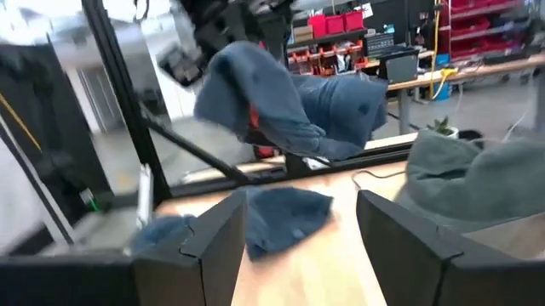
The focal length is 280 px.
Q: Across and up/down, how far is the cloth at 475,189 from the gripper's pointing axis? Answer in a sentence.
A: The sideways and vertical offset from the gripper's axis to the cloth at 475,189 is 8.7 inches to the right and 3.7 inches down.
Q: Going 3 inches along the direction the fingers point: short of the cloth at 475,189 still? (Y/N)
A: Y.
